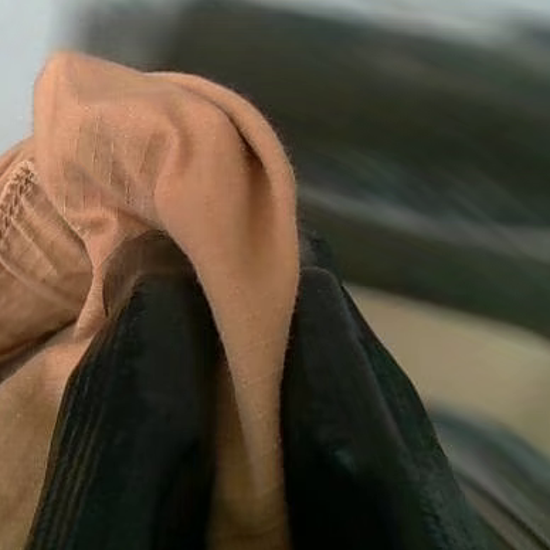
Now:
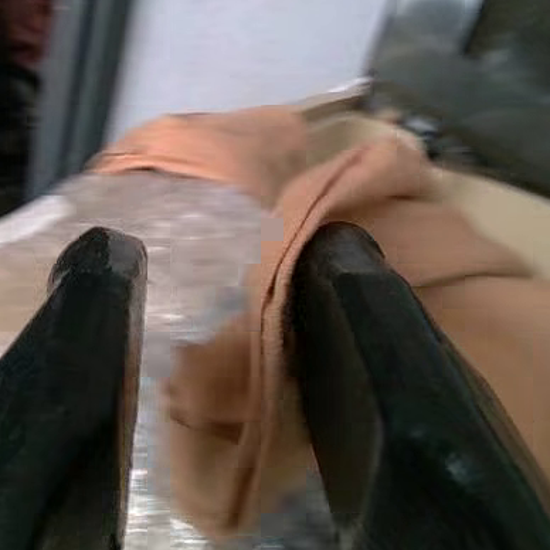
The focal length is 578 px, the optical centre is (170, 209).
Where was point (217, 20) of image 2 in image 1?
out of view
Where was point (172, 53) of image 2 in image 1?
out of view
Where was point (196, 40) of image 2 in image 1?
out of view
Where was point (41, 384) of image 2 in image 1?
on the gripper
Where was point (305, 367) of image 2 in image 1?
on the gripper
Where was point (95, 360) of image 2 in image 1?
on the gripper
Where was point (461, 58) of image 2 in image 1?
hidden
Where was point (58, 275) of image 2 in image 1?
on the gripper
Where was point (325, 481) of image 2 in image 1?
on the gripper
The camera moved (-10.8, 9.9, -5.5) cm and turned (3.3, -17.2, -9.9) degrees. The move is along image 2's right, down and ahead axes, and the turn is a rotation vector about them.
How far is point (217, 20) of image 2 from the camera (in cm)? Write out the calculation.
Match in image 1: out of view, so can't triangulate
Depth by eye ≈ 70.3 cm
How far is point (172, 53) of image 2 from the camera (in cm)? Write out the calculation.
Match in image 1: out of view, so can't triangulate
Depth by eye ≈ 74.8 cm
